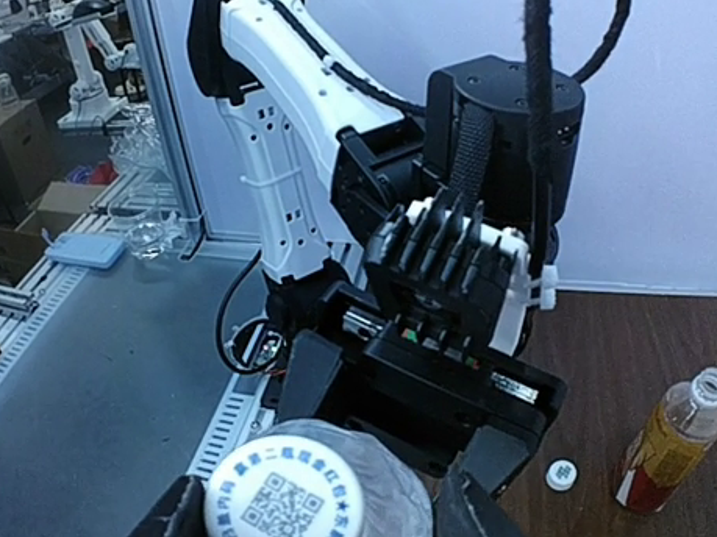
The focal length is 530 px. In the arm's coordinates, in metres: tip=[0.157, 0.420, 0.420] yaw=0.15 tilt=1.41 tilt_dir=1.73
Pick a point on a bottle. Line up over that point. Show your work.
Bottle: at (688, 420)
Where the gripper would land: (324, 502)
Offset right in the image ≈ 0.281 m
Offset up in the image ≈ 0.144 m
Image right, in the arm's axes = (cos(yaw), sin(yaw)) = (cos(0.15), sin(0.15)) = (0.989, 0.149)
Image up, in the arm's axes = (-sin(yaw), cos(yaw)) = (-0.149, 0.989)
Move = offset right × image right + offset up × image up = 0.281 × (0.989, 0.149) + 0.144 × (-0.149, 0.989) = (0.256, 0.184) m
Target = tip + move = (0.157, 0.420) + (0.256, 0.184) = (0.413, 0.604) m
Length of the move = √(0.256² + 0.184²) = 0.315 m
Lined up before moving (within 0.02 m)? 0.315 ≥ 0.02, so no
